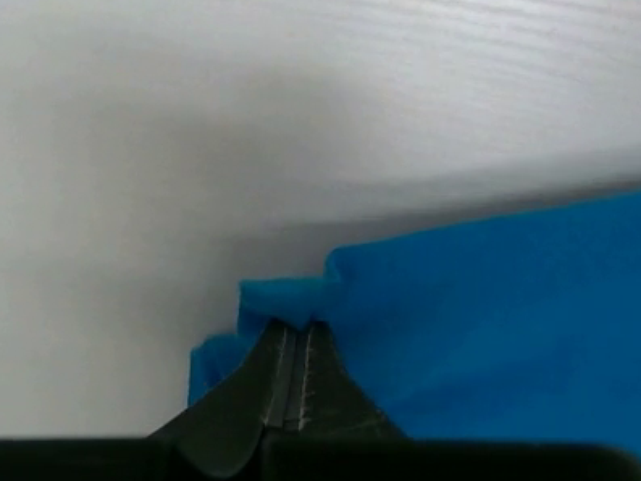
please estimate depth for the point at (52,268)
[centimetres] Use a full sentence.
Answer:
The distance between the lens and the point at (52,268) is 19 cm.
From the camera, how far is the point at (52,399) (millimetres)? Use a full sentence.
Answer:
The distance between the lens and the point at (52,399) is 203 mm.
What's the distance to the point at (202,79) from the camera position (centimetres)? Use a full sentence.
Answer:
The point at (202,79) sits 17 cm from the camera.
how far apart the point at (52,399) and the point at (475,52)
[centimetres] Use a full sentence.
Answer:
The point at (52,399) and the point at (475,52) are 17 cm apart.
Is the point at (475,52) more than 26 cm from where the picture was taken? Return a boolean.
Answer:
False
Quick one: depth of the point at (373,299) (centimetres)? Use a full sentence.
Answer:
Along the camera's viewing axis, the point at (373,299) is 18 cm out.
